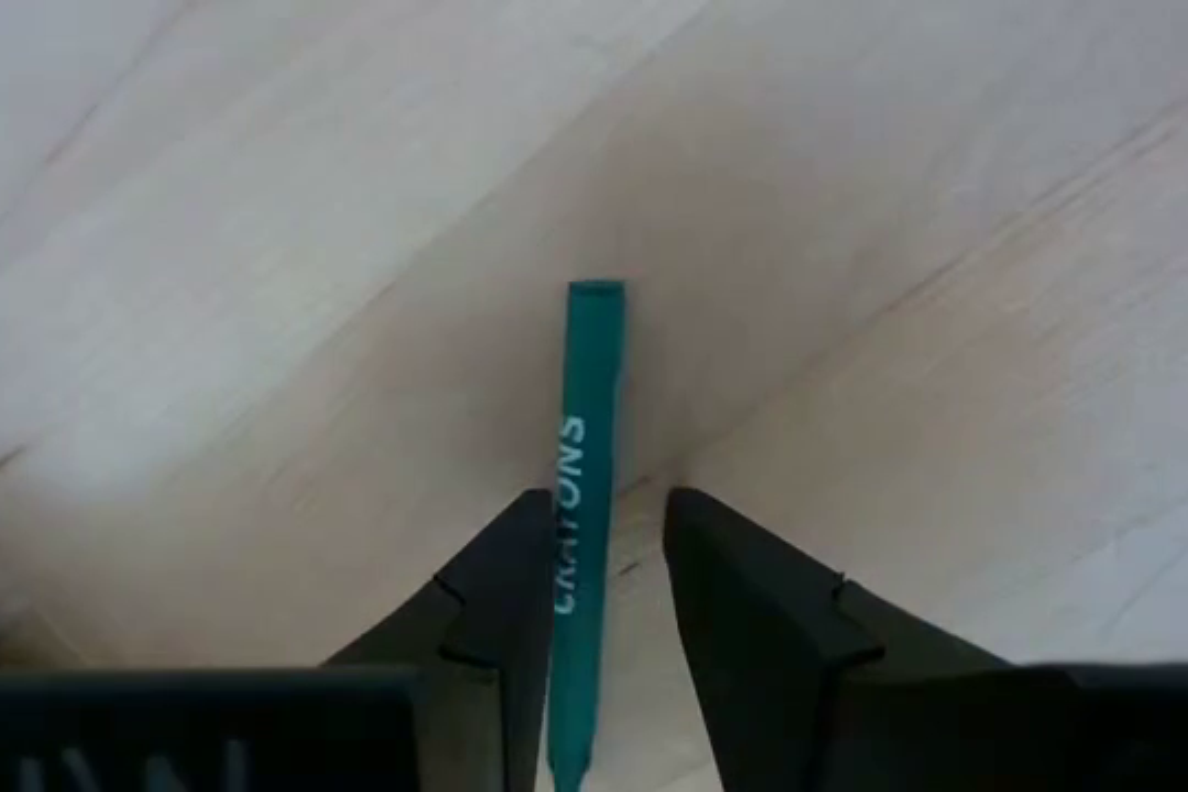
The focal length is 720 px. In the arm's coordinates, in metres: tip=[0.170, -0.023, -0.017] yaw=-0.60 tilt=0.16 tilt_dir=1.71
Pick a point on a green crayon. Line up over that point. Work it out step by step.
Green crayon: pixel (573, 518)
Going straight down, the gripper lands at: (609, 527)
Gap right in the picture ≈ -0.005 m
Gap up in the picture ≈ 0.005 m
Picture right, in the arm's axes = (cos(yaw), sin(yaw)) = (cos(-0.60), sin(-0.60)) = (0.825, -0.565)
Picture up, in the arm's axes = (-sin(yaw), cos(yaw)) = (0.565, 0.825)
Move = gap right × picture right + gap up × picture up = -0.005 × (0.825, -0.565) + 0.005 × (0.565, 0.825) = (-0.001, 0.007) m
New position = tip + move = (0.170, -0.023) + (-0.001, 0.007) = (0.169, -0.016) m
Distance to move = √((-0.001)² + 0.007²) = 0.007 m
Already lined up (within 0.02 m)? 0.007 < 0.02, so yes
